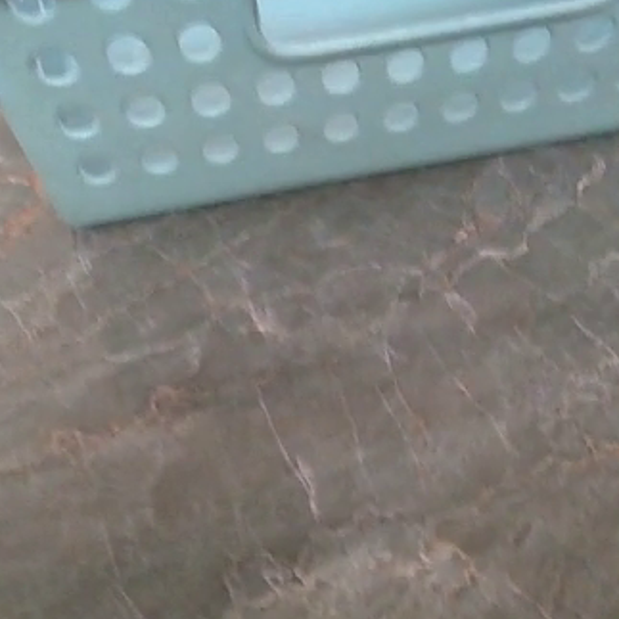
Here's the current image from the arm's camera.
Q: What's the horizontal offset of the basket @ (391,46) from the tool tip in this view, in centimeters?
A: right by 2.2 centimeters
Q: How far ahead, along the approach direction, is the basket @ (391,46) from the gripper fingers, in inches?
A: 3.8 inches
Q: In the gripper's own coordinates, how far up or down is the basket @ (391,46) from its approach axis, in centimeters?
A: up by 4.9 centimeters
